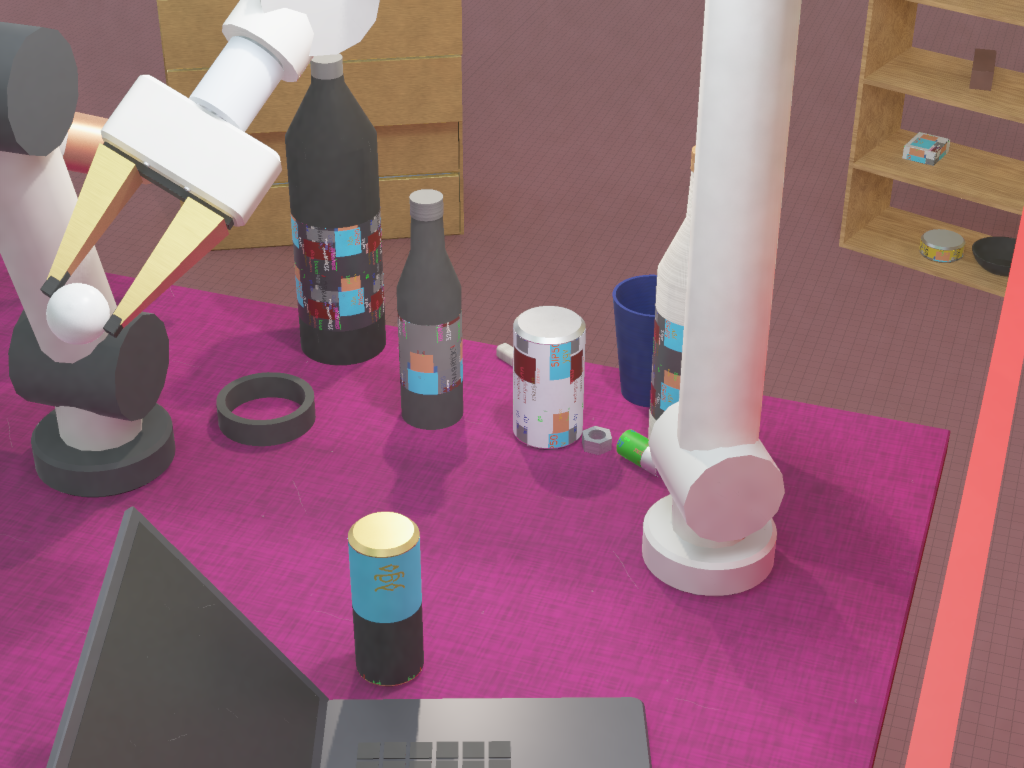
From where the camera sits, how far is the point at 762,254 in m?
1.217

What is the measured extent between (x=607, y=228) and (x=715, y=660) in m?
2.129

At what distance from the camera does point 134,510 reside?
3.741 feet

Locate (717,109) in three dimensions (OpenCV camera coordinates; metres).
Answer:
(0.145, -0.193, 1.159)

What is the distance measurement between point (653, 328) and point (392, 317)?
155.0 cm

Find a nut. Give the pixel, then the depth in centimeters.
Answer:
(596,440), 152.8 centimeters

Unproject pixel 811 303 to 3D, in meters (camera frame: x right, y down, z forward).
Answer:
(0.564, -0.152, 3.096)

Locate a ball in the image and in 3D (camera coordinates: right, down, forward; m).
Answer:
(77, 313), at (-0.297, -0.048, 1.124)

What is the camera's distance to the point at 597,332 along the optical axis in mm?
3004

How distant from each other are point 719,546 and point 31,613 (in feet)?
1.855

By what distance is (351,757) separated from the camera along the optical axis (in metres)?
1.188

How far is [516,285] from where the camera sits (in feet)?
10.342

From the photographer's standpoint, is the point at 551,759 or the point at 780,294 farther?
the point at 780,294

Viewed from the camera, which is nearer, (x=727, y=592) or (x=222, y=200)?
(x=222, y=200)

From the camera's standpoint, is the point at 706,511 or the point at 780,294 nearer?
the point at 706,511

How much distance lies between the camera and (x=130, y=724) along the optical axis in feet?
3.322

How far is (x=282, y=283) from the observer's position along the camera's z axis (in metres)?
3.157

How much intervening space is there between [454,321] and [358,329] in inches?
6.53

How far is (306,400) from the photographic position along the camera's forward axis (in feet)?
5.137
